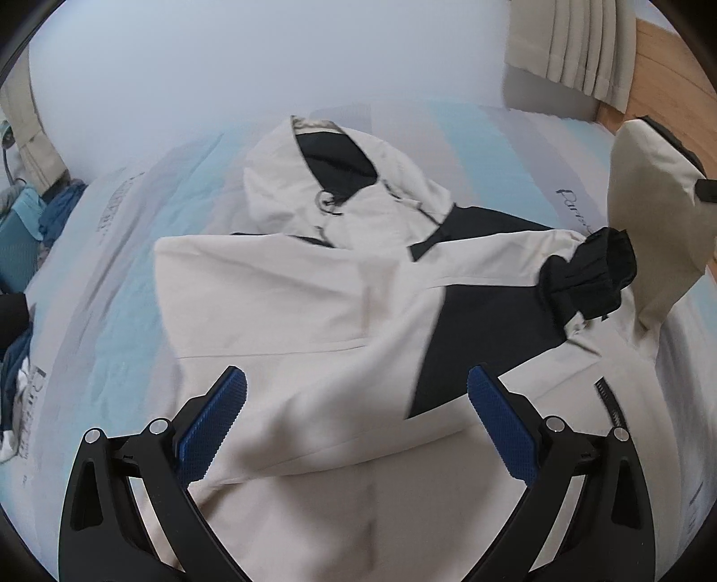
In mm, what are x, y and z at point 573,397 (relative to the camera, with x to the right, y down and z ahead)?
(176, 84, 163)

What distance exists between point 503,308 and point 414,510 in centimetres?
17.2

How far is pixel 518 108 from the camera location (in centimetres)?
56.5

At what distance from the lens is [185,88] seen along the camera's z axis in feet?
1.58

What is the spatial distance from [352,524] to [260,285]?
0.597 ft

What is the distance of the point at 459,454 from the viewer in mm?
155

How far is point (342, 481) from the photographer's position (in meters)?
0.15

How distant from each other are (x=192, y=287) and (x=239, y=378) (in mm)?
138

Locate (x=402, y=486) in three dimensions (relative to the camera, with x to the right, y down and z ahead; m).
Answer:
(0.030, 0.124, 0.146)

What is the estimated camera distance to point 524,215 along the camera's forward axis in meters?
0.35

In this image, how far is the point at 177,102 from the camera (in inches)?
19.95

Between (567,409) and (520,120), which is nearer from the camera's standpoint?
(567,409)

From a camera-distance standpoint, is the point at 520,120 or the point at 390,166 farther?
the point at 520,120

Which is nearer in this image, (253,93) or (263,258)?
(263,258)

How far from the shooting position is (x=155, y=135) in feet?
1.85

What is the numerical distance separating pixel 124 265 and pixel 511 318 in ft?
1.80

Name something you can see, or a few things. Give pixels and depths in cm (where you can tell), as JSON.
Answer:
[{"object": "striped bed sheet", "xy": [135, 202], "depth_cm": 45.8}, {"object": "teal case", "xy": [27, 233]}, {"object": "pale wall", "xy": [269, 58]}]

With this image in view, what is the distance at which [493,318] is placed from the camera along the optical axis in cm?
20.8
